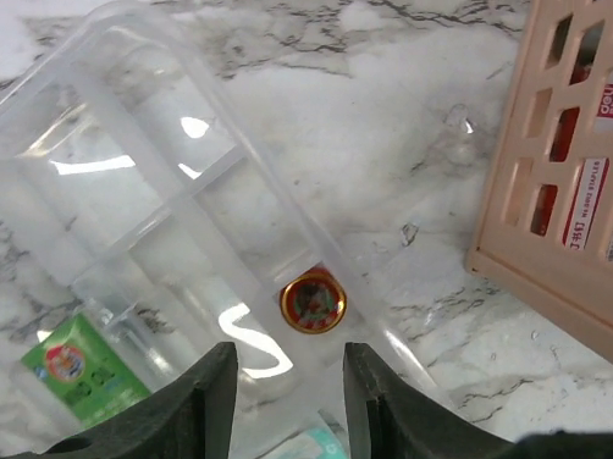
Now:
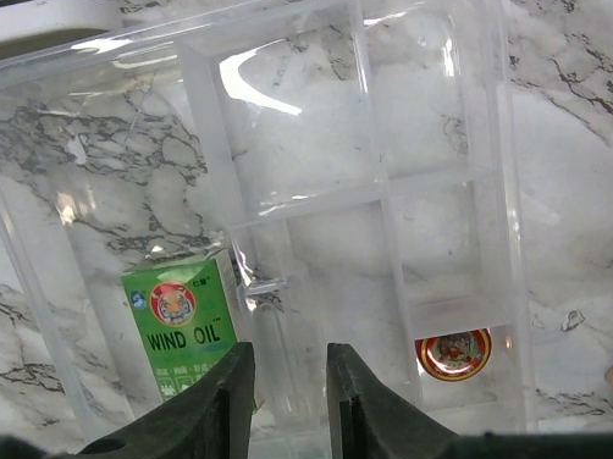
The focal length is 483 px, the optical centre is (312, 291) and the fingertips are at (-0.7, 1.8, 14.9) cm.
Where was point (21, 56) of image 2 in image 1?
out of view
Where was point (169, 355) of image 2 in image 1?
[85, 405]
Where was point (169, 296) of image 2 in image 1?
[58, 357]
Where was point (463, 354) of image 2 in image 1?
[321, 306]
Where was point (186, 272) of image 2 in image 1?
[64, 333]
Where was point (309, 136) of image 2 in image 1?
[115, 183]
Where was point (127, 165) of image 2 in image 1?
out of view
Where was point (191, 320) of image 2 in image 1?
[85, 369]
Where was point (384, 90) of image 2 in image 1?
[152, 121]
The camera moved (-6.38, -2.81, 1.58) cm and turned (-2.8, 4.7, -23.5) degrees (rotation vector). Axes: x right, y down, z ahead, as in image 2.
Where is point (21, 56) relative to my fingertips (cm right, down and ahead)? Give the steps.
Same point in image 1: out of view, so can't triangulate
Estimated depth ≈ 14.3 cm
Right of the camera ≈ -8.8 cm
Down from the camera ≈ -7.1 cm
Offset = (right, down, depth) - fingertips = (-8.8, -7.1, 14.3) - (-0.7, 1.8, 14.9) = (-8.1, -8.9, -0.6) cm
Would the fingertips close on that exact spot? no
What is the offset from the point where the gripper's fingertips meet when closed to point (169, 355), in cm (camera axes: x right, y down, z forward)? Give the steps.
Same point in image 1: (85, 405)
Lens distortion: small
Corrected for the turn = (85, 405) rotated by (2.8, -4.7, 23.5) degrees = (14, 274)
Shift in x = 14 - 169 = -155 px
Pixels from centre = 14 - 312 = -298 px
Depth = (focal length · move right - pixels from centre · move ahead) / shift = (483 · (-6.38) - (-298) · 1.58) / (-155) = (-3081.54 - (-470.84)) / (-155) = -2610.7 / (-155) = 16.8 cm
Right of the camera = (x - centre x) · depth / focal length = (169 - 312) · 16.8 / 483 = -5.0 cm
Down from the camera = (y - centre y) · depth / focal length = (355 - 291) · 16.8 / 483 = 2.2 cm
Offset = (right, down, depth) - fingertips = (-5.0, 2.2, 16.8) - (-0.7, 1.8, 14.9) = (-4.3, 0.4, 1.9) cm
Would the fingertips close on that exact spot? maybe
